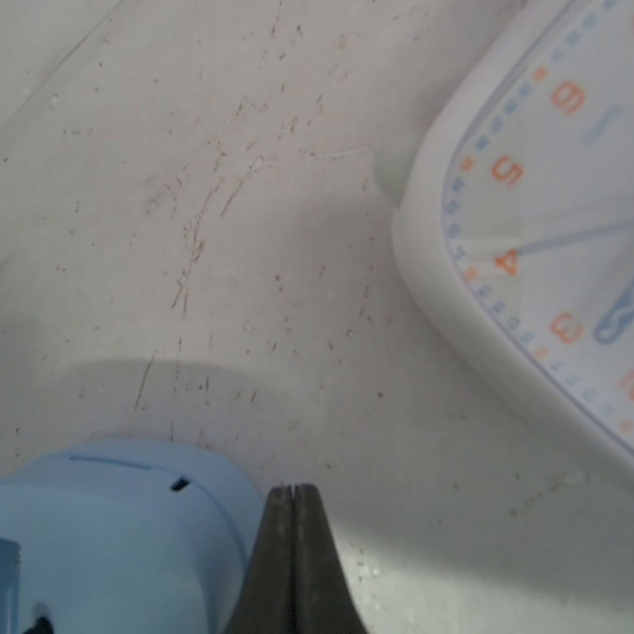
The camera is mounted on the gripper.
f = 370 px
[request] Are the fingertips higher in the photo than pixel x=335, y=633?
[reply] Yes.
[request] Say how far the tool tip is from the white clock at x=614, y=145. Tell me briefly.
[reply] Close to 10.1 cm.
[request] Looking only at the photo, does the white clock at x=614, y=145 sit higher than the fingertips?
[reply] Yes.
